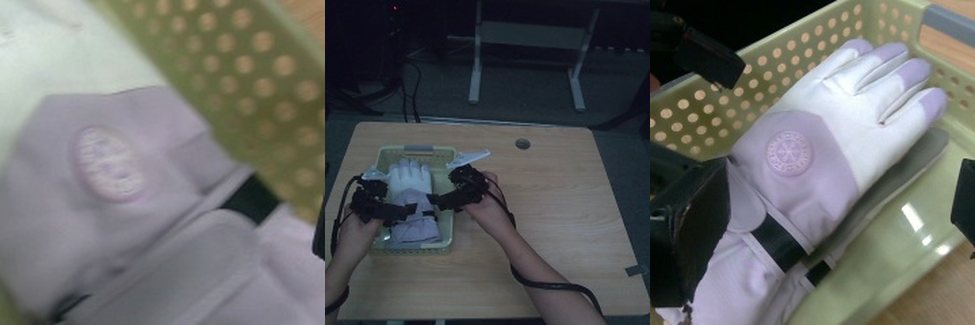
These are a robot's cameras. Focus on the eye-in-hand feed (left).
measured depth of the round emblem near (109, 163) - 0.131 m
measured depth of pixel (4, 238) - 0.117 m
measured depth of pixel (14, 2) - 0.150 m
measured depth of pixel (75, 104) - 0.138 m
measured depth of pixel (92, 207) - 0.122 m
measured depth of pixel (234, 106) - 0.216 m
